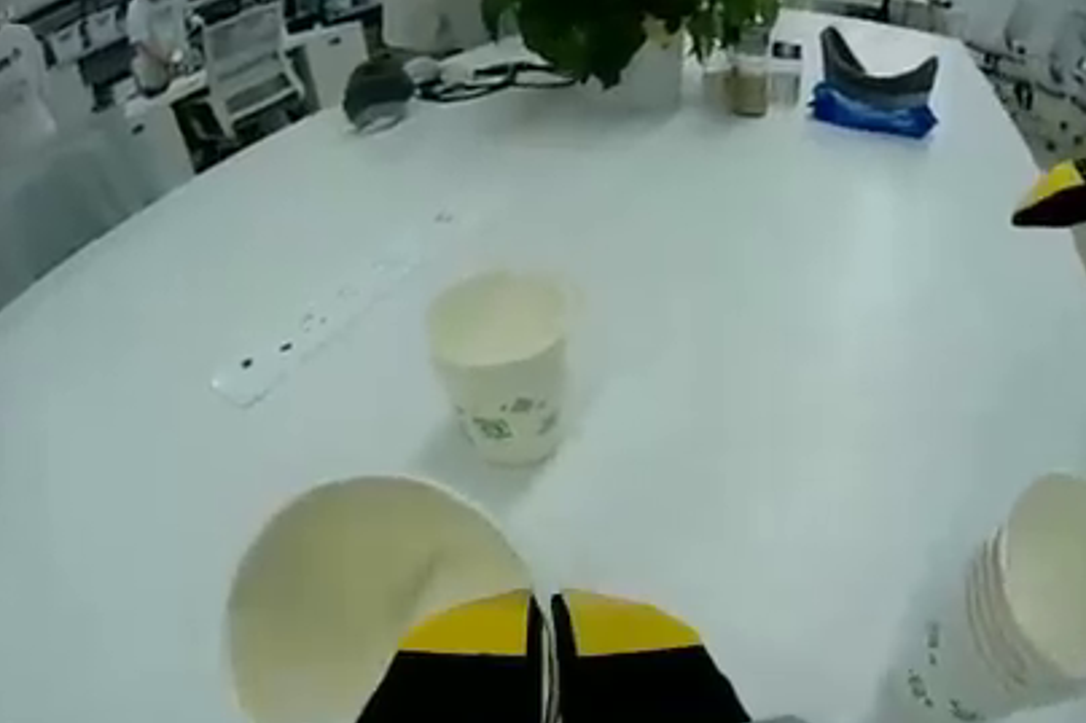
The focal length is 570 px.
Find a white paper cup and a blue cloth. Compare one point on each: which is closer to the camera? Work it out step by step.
White paper cup: at (501, 323), depth ~ 26.4 cm
Blue cloth: at (834, 108), depth ~ 64.4 cm
Compare the depths: 26.4 < 64.4
Closer to the camera: white paper cup
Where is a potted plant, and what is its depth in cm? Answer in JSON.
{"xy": [600, 1], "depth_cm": 58.2}
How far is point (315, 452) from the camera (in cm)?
32.0
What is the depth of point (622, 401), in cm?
32.7
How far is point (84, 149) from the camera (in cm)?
67.4
